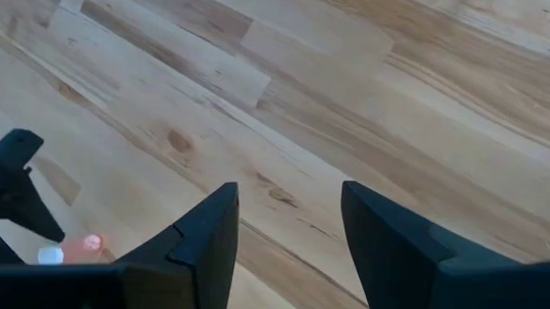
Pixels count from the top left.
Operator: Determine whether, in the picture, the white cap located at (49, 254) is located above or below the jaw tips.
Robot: Below.
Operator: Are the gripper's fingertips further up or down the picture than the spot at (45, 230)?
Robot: Up.
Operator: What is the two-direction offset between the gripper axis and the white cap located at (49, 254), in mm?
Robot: Left 224 millimetres / down 167 millimetres.
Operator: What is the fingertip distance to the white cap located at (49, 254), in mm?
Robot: 327 millimetres.
